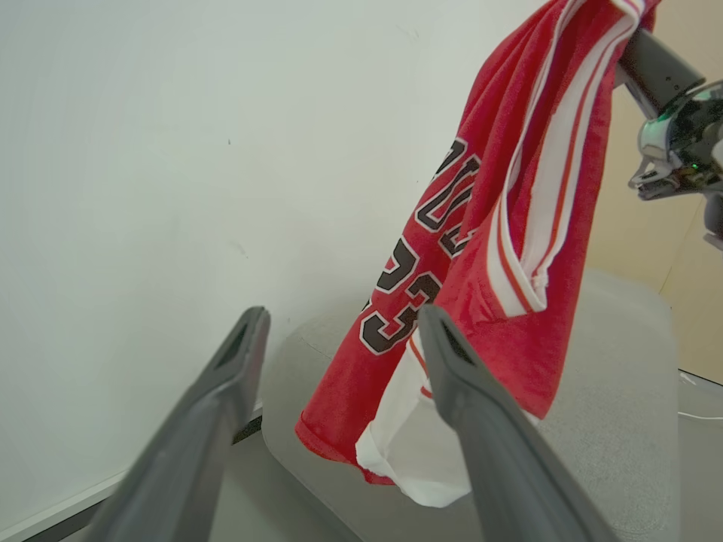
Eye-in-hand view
what depth is the grey seat at (613, 376) at
Use cm. Leave out the unit.
57.3
whether point (335, 27) is farther from the viewer than point (293, 302)
No.
I want to know how far point (84, 98) is from the camera. Use cm. Leave out the unit.
39.2
Does point (385, 299) fall at a range of less than 70 cm from the camera?
Yes.
Need to know the nearer one: point (227, 59) or point (594, 360).
point (227, 59)
Tell me the distance from the camera to point (47, 244). Use cm. Leave out the unit.
40.0
